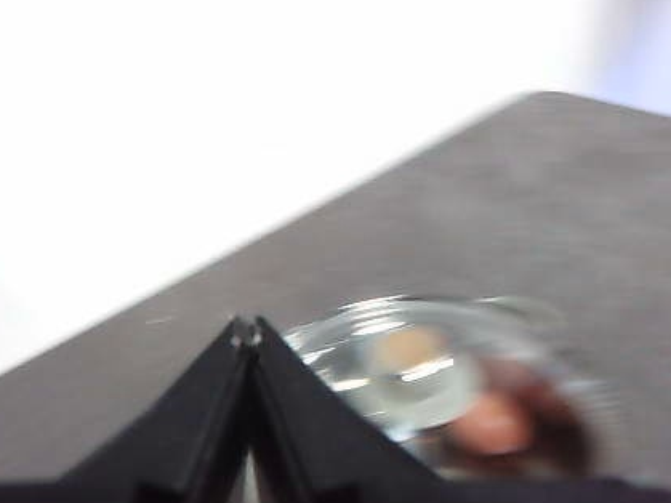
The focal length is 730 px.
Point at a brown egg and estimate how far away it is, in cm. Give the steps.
Location: (497, 426)
Endpoints: (471, 451), (519, 406)
Span in the image = √((519 − 471)² + (451 − 406)²) = 66 px
Real span ≈ 4.9 cm
Distance from the camera = focal length × real span ÷ span in the image = 730 × 4.9 ÷ 66 = 54.2 cm
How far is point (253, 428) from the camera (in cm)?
11.1
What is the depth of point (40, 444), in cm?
67.8
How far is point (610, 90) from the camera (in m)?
1.29
